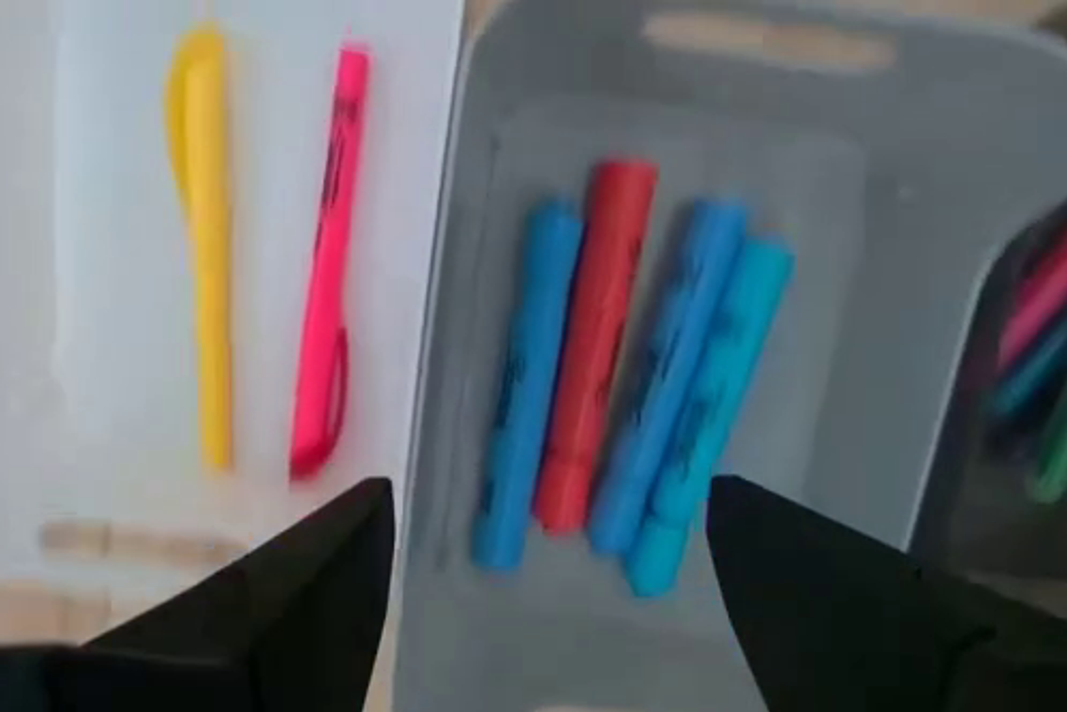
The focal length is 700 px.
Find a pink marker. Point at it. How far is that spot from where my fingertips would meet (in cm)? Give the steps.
Where the fingertips would meet: pixel (558, 514), depth: about 11.0 cm
Pink marker: pixel (328, 256), depth: about 21.8 cm
Forward = object depth - fingertip depth = 21.8 - 11.0 = 10.8 cm
Right of the fingertips: about -6.2 cm
Down from the fingertips: about -6.2 cm
Straight-line distance = sqrt(forward^2 + right^2 + down^2) = sqrt(10.8^2 + (-6.2)^2 + (-6.2)^2) = 13.9 cm
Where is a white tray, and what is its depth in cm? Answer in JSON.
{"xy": [39, 322], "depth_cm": 22.7}
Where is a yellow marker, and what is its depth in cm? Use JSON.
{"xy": [200, 236], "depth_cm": 21.6}
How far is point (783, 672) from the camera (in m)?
0.09
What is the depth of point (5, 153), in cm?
20.7
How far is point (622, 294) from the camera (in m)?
0.21
